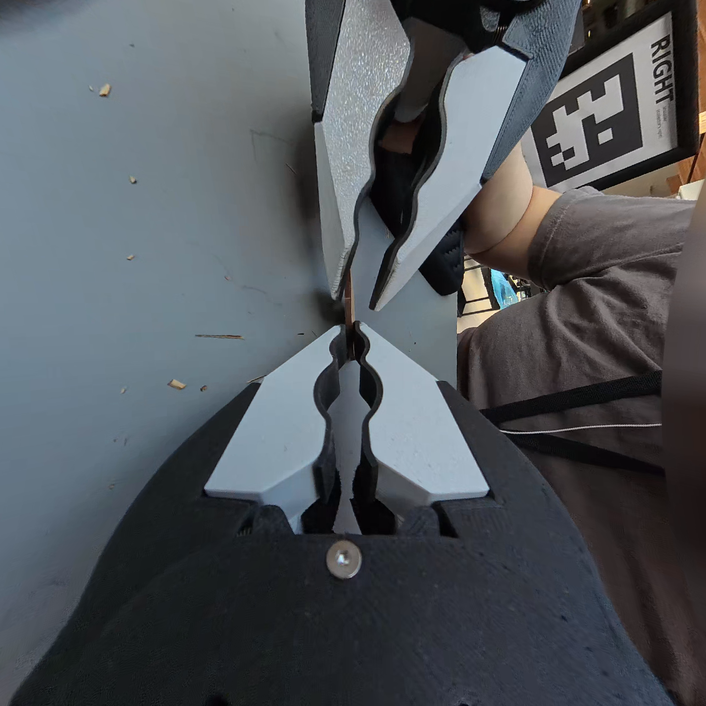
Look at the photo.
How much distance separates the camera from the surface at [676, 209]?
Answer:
0.280 m.
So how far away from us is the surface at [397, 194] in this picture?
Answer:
0.207 m.
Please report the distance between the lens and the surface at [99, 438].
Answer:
0.079 m.
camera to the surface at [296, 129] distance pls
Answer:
0.154 m.
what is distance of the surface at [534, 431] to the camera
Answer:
0.270 m.
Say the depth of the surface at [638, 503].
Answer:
0.213 m.
